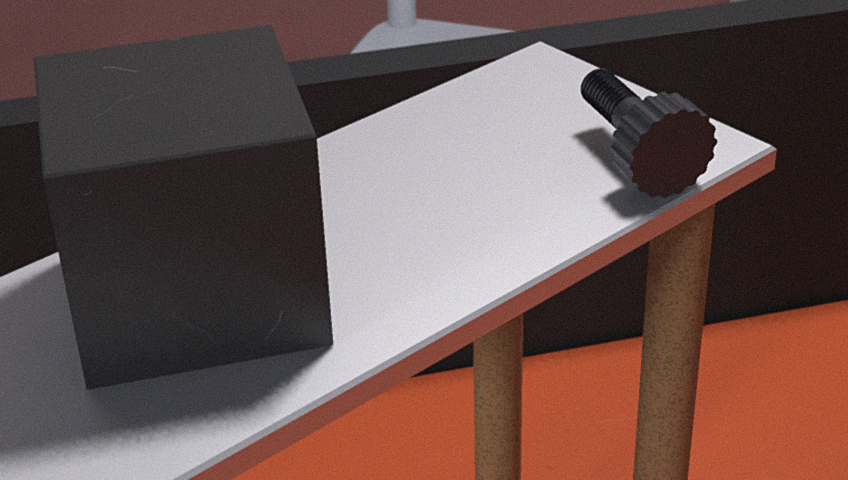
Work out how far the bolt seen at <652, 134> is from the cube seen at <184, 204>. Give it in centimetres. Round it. The cube seen at <184, 204> lies at a distance from the bolt seen at <652, 134> of about 12 cm.
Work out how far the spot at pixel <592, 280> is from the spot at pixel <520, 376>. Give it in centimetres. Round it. The spot at pixel <520, 376> lies at a distance from the spot at pixel <592, 280> of about 16 cm.
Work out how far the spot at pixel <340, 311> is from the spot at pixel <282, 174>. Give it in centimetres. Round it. The spot at pixel <282, 174> lies at a distance from the spot at pixel <340, 311> of about 5 cm.
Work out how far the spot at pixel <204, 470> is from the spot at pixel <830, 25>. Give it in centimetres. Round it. The spot at pixel <830, 25> lies at a distance from the spot at pixel <204, 470> of about 38 cm.
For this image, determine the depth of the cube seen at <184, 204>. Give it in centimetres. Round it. Relative to the camera, the cube seen at <184, 204> sits at a depth of 28 cm.
